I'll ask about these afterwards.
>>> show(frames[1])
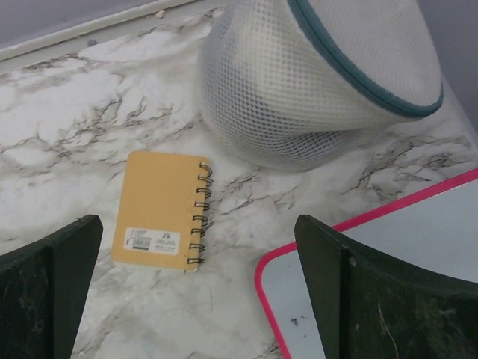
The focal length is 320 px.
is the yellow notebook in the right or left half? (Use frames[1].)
left
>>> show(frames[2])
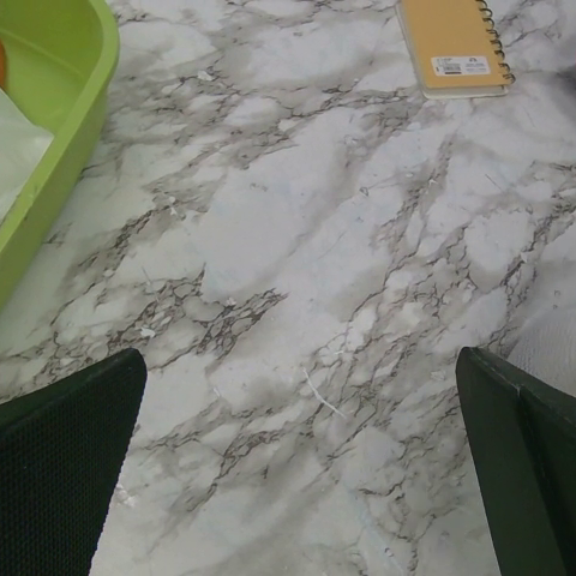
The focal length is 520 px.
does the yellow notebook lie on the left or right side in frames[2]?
right
